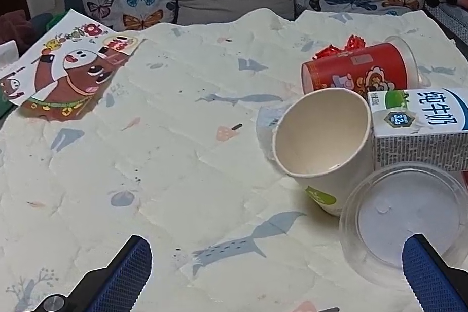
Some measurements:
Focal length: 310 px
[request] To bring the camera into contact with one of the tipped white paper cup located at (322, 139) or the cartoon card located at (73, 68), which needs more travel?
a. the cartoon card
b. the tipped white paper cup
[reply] a
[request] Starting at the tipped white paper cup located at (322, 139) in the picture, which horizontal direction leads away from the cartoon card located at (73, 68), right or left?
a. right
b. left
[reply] a
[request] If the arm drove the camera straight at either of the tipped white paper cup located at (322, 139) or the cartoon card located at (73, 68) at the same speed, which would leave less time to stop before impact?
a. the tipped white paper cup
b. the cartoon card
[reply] a
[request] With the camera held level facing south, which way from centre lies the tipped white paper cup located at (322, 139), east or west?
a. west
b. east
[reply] a
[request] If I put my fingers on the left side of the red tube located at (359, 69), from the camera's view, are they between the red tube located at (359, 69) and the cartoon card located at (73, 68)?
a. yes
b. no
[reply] a
